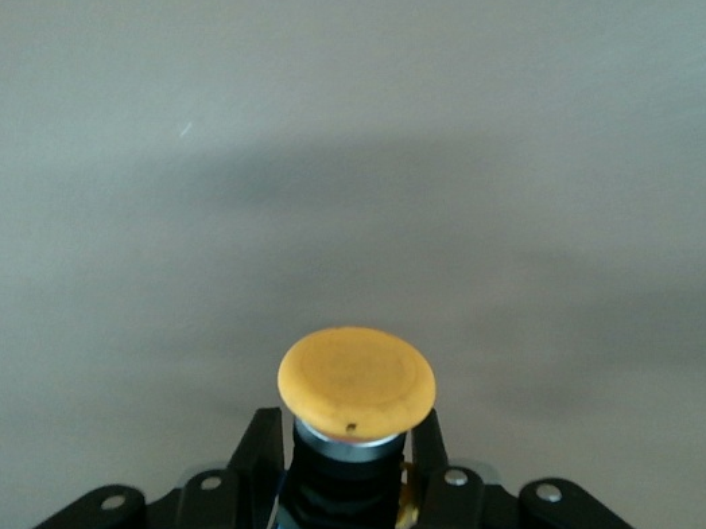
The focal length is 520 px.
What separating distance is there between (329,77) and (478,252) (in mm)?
102

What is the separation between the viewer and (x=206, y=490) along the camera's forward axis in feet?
0.382

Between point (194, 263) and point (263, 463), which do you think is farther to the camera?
point (194, 263)

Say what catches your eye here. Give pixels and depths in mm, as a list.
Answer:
- orange cap (357,384): 131 mm

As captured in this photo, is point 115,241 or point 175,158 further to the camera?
point 115,241

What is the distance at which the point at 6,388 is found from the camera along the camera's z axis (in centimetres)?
32.8

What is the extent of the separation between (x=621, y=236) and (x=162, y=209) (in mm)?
217

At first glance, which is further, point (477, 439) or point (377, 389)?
point (477, 439)

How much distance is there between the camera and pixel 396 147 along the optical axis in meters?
0.228

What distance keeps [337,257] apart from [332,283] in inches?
0.52

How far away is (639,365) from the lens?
224 millimetres

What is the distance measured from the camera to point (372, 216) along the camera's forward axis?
23.9 cm

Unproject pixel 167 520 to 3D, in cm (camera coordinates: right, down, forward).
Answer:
(-3.9, 5.4, 11.3)

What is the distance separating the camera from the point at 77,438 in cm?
32.4

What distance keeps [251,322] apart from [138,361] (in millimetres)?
76

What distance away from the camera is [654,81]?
7.61 inches

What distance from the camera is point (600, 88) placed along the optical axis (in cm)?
19.9

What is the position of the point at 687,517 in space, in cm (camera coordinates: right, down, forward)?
(15.5, 11.7, 23.6)
